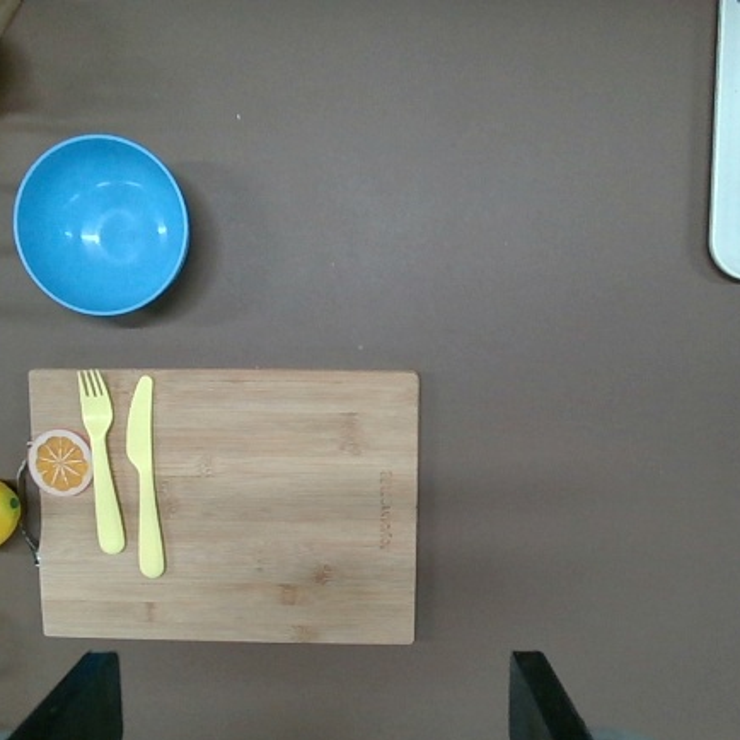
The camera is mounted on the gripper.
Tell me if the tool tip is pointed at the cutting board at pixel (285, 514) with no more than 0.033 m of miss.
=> nope
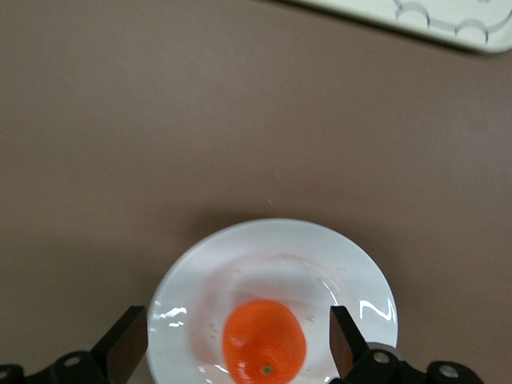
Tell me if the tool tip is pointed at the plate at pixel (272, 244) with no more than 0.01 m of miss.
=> nope
